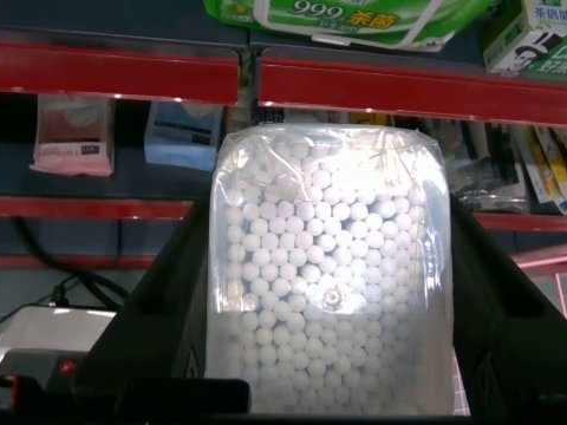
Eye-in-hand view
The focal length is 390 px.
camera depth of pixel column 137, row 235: 103.6 centimeters
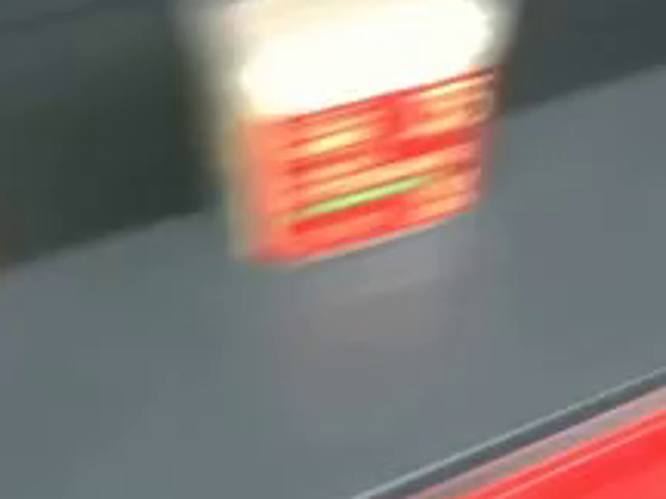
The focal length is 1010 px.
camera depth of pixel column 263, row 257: 35.4 centimeters
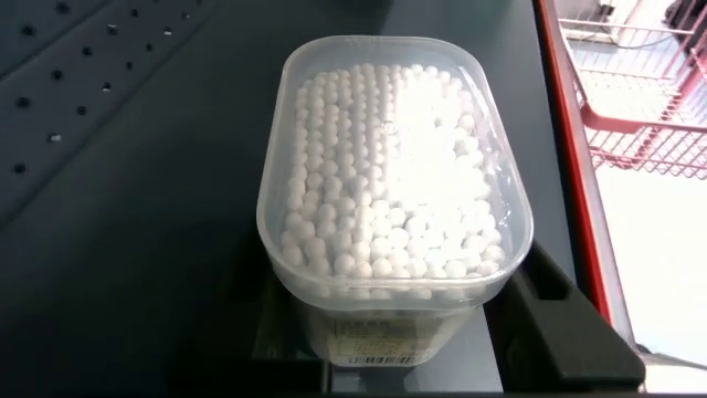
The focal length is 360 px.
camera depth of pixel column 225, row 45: 29.2 centimeters
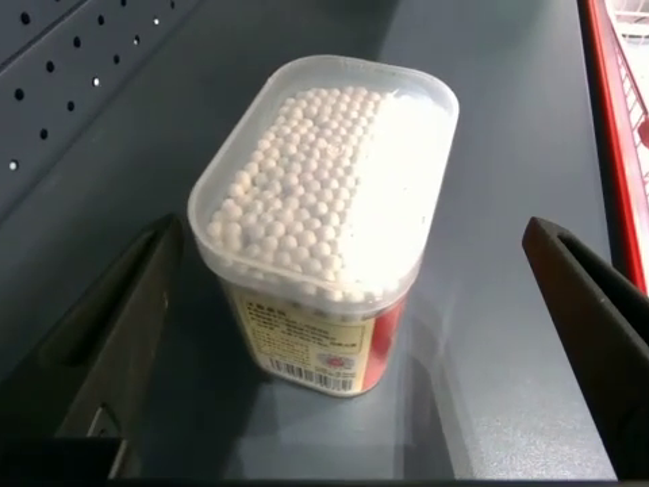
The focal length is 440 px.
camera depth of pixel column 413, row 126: 12.7 centimeters
